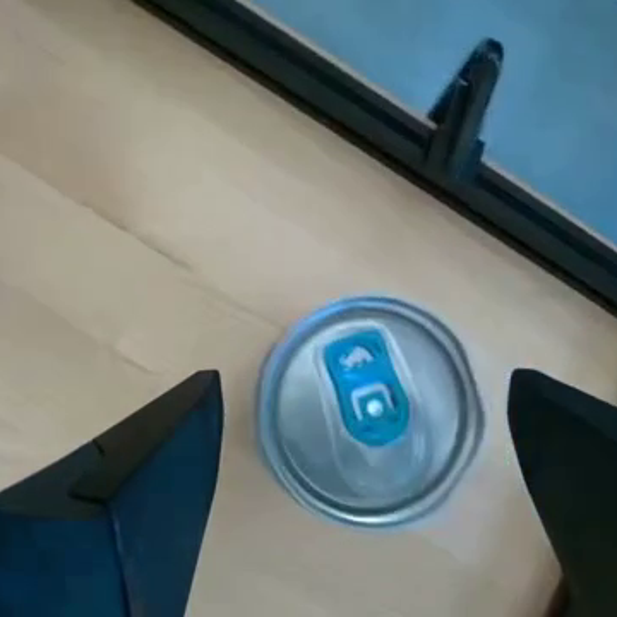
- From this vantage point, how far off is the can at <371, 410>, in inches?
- 10 in
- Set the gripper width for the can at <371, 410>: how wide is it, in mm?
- 107 mm
